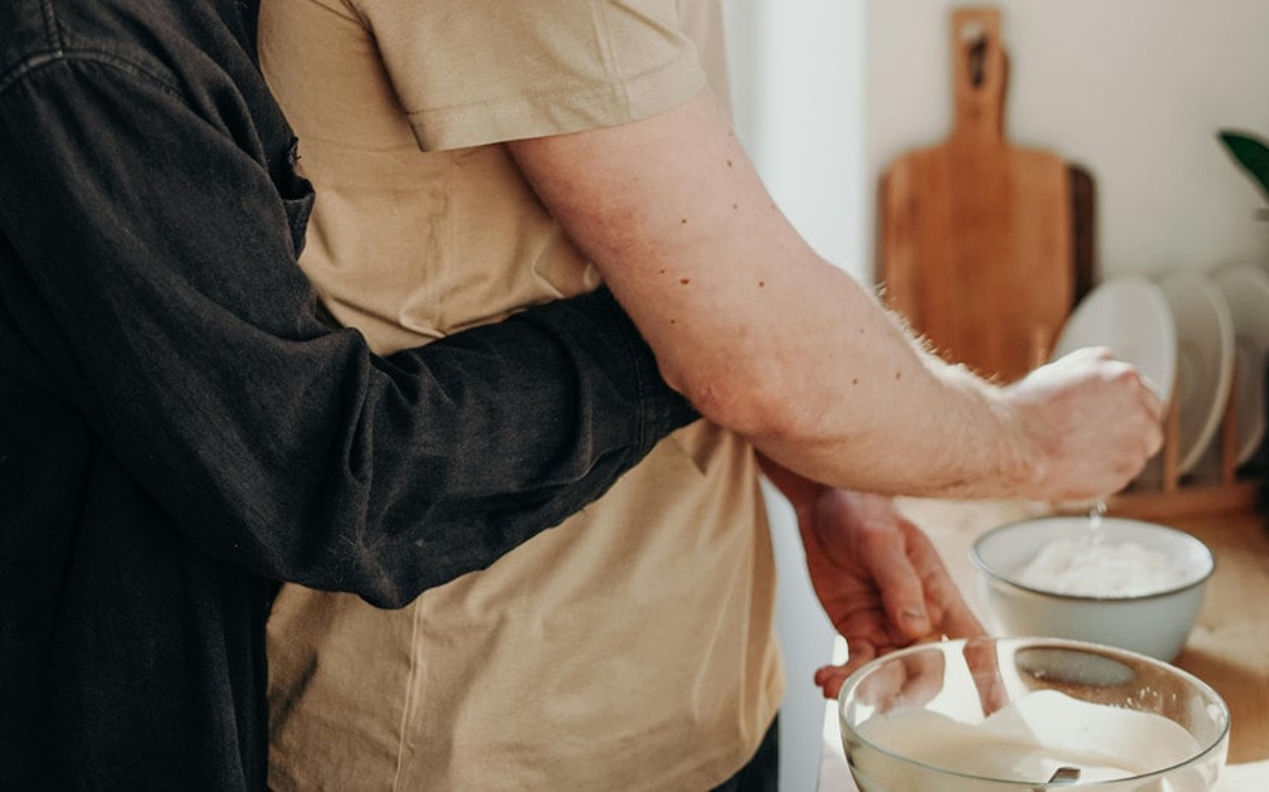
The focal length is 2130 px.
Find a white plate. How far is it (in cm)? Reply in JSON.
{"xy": [1199, 360], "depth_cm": 205.7}
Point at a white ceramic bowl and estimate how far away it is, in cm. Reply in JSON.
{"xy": [1099, 599], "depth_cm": 130.8}
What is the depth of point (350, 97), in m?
1.01
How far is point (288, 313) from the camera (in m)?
0.97
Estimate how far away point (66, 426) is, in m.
1.00
